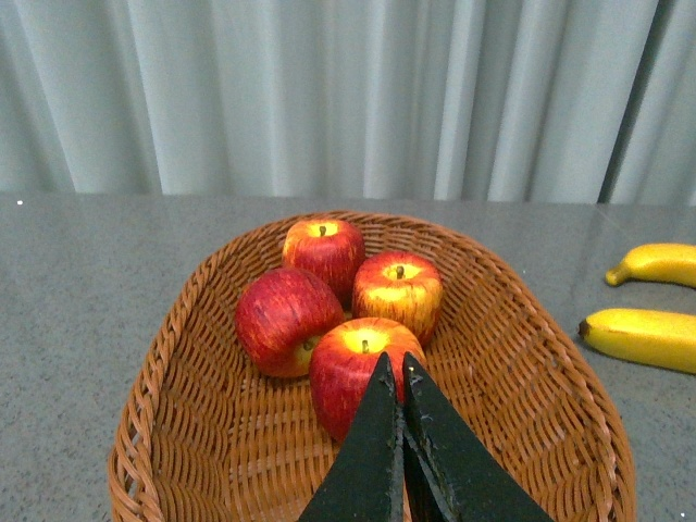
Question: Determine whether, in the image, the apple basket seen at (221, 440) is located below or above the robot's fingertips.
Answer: In the image, the apple basket seen at (221, 440) is below the robot's fingertips.

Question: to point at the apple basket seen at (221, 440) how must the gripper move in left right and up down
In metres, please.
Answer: Depth aside, aligning with the apple basket needs a move of 0.083 meters left and 0.145 meters down.

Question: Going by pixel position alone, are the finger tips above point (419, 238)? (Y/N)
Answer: N.

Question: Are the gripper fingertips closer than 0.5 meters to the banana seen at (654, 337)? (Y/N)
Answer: Y.

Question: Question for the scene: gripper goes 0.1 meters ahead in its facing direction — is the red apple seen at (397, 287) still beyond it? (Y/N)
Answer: Y.

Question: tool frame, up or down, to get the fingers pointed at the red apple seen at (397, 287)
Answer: In the tool frame, pointing straight at the red apple seen at (397, 287) requires the gripper to move down.

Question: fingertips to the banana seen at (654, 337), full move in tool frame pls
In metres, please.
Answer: In the tool frame, the offset from the fingertips to the banana seen at (654, 337) is 0.221 meters right, 0.137 meters down and 0.175 meters forward.

